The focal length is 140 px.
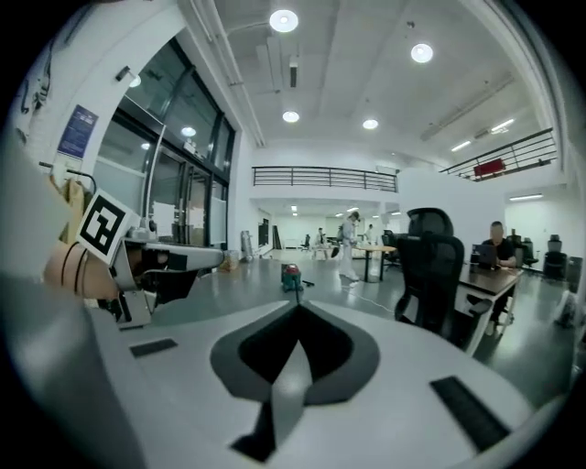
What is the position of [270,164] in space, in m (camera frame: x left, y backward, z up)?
(1.179, -5.416, 2.910)

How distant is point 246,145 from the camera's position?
4.520 m

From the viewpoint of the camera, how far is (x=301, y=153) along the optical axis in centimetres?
545.4

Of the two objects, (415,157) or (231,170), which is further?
(415,157)

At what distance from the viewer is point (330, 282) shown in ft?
9.468

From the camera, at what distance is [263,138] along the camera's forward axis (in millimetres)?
4939

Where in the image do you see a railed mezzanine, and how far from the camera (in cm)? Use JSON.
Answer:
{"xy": [322, 177], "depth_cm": 542.6}

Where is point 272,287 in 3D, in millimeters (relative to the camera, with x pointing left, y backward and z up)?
(526, -2651, -1082)

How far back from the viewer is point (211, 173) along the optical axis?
9.931ft

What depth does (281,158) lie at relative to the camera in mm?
5432

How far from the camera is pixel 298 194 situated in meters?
5.283

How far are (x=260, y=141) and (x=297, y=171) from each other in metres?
2.111

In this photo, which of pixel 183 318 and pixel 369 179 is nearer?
pixel 183 318

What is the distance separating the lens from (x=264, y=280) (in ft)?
9.755

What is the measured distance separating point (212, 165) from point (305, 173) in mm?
3542

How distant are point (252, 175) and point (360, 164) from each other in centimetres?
472.5

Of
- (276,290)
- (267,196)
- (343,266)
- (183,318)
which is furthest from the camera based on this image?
(267,196)

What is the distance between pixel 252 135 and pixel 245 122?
2.419ft
